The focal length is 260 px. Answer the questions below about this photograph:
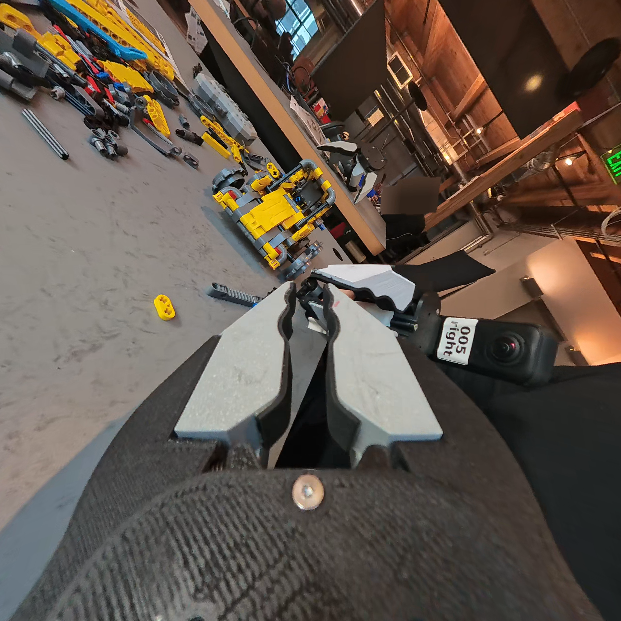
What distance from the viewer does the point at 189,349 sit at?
0.151 meters

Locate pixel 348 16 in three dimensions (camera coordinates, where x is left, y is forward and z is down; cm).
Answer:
(-66.3, 454.8, -514.0)

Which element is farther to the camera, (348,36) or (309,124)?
(348,36)

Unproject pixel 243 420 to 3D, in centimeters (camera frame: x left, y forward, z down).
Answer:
(1.7, 6.6, 2.8)

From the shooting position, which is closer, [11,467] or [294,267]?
[11,467]

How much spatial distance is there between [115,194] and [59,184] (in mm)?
30

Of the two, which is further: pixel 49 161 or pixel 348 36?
pixel 348 36

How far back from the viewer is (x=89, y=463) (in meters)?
0.093

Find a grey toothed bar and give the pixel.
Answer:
[235, 295]

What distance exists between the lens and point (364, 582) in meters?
0.040

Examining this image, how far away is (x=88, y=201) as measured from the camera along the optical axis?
0.153 meters

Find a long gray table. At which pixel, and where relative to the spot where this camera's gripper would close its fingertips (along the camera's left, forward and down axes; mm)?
(84, 235), offset (120, -13, -25)

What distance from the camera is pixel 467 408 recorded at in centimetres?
7.0

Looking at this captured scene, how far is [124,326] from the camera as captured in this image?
130 mm

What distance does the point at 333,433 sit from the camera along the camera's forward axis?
0.253 ft

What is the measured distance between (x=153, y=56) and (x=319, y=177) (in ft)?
0.791

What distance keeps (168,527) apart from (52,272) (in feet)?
0.424

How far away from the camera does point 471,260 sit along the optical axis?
3.864 feet

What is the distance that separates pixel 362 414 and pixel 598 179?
529.7 cm
